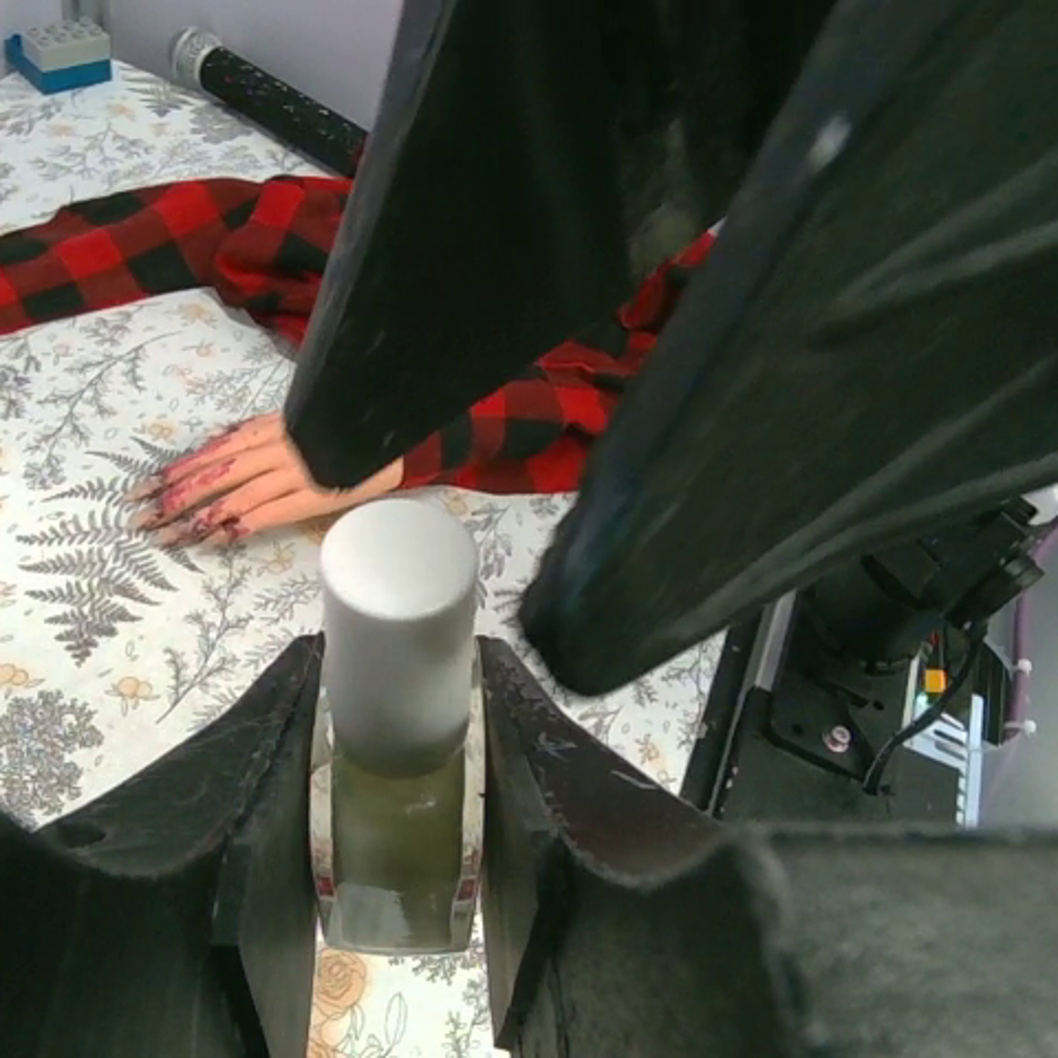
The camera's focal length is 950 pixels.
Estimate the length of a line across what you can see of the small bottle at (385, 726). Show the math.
Actual size: about 1.5 cm
Opposite edges: (331, 726), (466, 726)
Size in the image = 466 - 331 = 135 px
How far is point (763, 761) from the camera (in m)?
0.498
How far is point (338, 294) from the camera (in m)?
0.106
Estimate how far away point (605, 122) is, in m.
0.112
